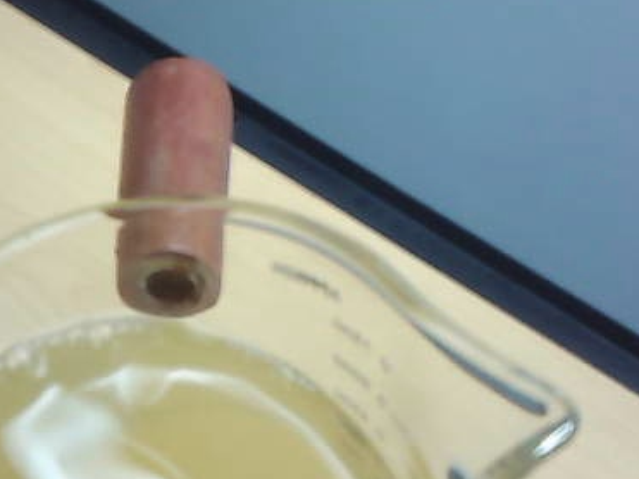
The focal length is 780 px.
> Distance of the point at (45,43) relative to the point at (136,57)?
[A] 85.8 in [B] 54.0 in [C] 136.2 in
B
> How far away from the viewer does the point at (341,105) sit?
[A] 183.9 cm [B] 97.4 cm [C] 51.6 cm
A
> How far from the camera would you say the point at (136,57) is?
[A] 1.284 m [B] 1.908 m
B
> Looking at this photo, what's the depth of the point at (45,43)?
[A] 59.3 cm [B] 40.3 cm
A
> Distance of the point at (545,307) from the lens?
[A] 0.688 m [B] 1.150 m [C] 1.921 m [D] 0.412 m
C
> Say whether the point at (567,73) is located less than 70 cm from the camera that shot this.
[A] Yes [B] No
B
